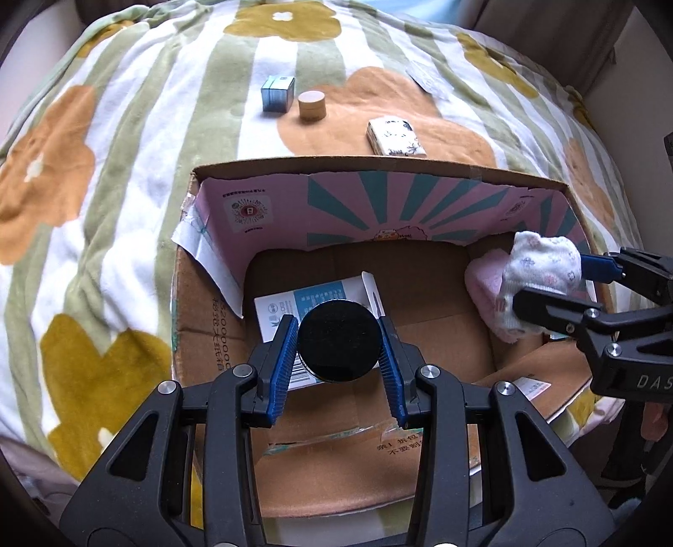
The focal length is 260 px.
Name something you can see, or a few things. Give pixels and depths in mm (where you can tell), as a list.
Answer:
- tissue pack (396, 137): 258 mm
- black round jar (339, 341): 106 mm
- open cardboard box (379, 166): 149 mm
- sock (541, 263)
- blue cube box (276, 94): 272 mm
- striped flower blanket (105, 177)

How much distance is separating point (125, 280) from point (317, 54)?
1.437 ft

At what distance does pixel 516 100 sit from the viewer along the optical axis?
0.402 metres

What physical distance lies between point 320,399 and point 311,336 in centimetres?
11.6

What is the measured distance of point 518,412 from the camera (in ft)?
0.181

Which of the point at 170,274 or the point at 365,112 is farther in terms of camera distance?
the point at 365,112

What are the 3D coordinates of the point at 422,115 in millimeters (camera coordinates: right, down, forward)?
(124, -217, 322)

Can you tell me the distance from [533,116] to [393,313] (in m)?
0.577

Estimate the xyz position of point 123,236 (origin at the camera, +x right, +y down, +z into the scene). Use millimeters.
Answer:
(-234, -30, 210)

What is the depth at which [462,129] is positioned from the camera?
12.63 inches

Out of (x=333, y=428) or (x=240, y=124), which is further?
(x=240, y=124)

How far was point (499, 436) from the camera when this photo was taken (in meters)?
0.051

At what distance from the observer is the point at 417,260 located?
0.242 m

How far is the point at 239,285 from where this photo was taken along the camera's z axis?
197mm

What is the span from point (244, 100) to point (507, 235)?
36.9 centimetres

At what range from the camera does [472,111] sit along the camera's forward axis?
0.347 metres

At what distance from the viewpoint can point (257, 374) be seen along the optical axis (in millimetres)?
78

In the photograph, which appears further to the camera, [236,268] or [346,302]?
[236,268]
